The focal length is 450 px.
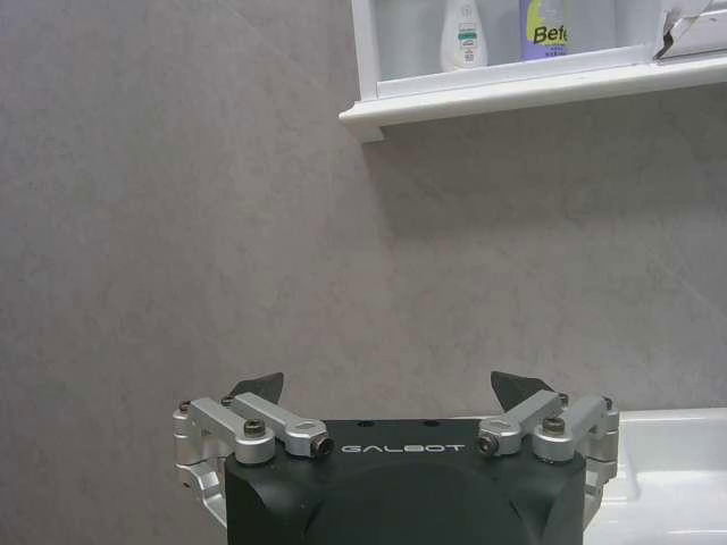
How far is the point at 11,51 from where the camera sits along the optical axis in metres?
0.597

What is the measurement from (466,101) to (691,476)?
49.6 centimetres

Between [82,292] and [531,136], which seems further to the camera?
[82,292]

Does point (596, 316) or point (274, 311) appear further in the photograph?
point (274, 311)

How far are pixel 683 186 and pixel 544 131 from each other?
0.552 feet

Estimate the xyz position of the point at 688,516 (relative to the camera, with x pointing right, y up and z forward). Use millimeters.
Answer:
(337, -248, 461)

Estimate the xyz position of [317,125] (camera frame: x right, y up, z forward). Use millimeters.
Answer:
(-60, 191, 553)

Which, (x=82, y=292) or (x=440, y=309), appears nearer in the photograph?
(x=440, y=309)

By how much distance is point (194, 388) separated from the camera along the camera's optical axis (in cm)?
62.1

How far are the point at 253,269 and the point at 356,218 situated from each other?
6.07 inches

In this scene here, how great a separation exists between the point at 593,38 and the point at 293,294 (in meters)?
0.465

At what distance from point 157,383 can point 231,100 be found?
1.337ft

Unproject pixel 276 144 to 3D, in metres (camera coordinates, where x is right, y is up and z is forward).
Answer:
(-0.113, 0.171, 0.564)

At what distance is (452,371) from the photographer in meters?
0.575

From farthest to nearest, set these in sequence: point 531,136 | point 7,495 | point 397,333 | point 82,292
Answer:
point 7,495
point 82,292
point 397,333
point 531,136

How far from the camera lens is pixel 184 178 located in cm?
58.8

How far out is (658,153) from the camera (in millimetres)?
502

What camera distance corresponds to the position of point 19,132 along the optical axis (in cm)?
61.3

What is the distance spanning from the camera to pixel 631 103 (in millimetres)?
492

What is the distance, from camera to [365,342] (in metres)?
0.586

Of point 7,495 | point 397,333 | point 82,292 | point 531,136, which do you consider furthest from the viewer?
point 7,495

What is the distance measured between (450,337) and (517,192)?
0.646 ft

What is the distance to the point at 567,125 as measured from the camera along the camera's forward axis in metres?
0.511
